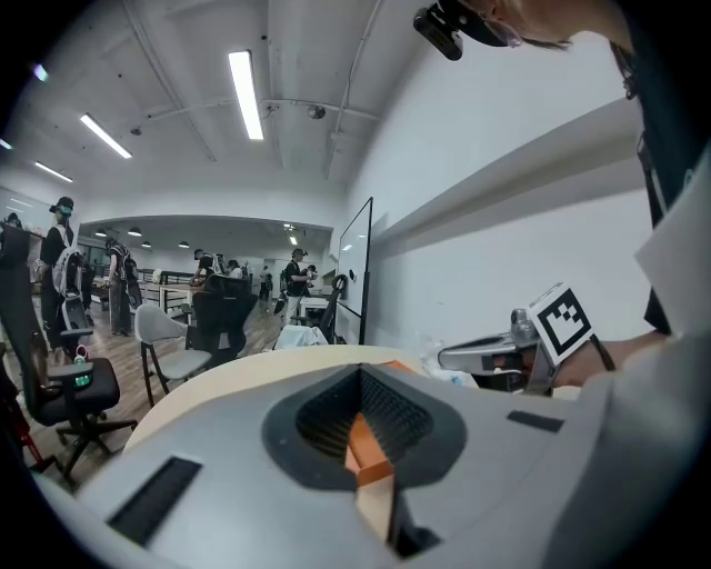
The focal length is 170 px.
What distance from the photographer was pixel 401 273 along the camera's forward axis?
4.083 ft

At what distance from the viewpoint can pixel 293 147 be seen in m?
2.22

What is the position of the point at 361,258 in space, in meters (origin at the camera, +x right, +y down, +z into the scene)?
(0.038, -0.198, 1.264)

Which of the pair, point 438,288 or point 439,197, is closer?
point 439,197

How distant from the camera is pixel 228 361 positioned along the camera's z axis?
1177 millimetres

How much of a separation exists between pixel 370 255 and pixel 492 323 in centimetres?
151.0

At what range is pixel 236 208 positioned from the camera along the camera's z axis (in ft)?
8.27

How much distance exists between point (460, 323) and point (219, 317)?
1.60 meters

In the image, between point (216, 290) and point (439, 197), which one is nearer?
point (439, 197)

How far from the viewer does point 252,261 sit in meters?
4.72

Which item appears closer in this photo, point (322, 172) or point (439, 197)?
point (439, 197)

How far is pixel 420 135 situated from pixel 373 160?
3.209 feet

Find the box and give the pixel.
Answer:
[368,446]

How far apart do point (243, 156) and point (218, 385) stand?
12.620 feet

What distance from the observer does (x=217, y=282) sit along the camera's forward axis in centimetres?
99.5

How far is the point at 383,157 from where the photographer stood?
4.414 feet

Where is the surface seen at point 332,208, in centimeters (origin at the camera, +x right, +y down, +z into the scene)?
(-45.9, -145.9, 303.1)

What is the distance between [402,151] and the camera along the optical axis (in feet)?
3.31
